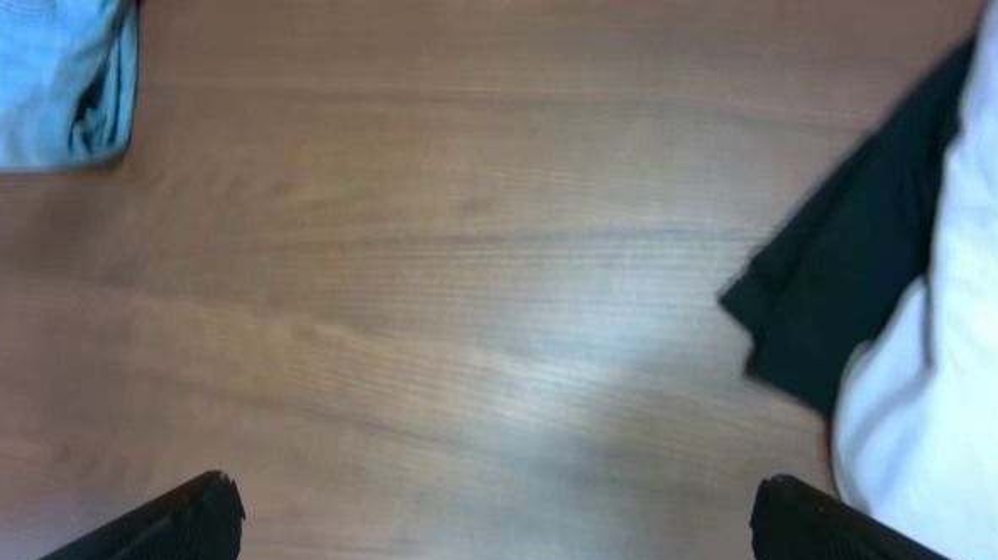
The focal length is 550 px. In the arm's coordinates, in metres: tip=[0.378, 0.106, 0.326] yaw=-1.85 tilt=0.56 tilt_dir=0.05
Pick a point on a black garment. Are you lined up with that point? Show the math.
Black garment: at (814, 295)
Where the gripper would land: (585, 389)
Offset right in the image ≈ 0.159 m
Offset up in the image ≈ 0.069 m
Image right, in the arm's axes = (cos(yaw), sin(yaw)) = (cos(-1.85), sin(-1.85)) = (-0.276, -0.961)
Image up, in the arm's axes = (-sin(yaw), cos(yaw)) = (0.961, -0.276)
Move = offset right × image right + offset up × image up = 0.159 × (-0.276, -0.961) + 0.069 × (0.961, -0.276) = (0.022, -0.172) m
New position = tip + move = (0.378, 0.106) + (0.022, -0.172) = (0.400, -0.066) m
Distance to move = √(0.022² + (-0.172)²) = 0.173 m
Lined up (within 0.02 m)? 0.173 ≥ 0.02, so no
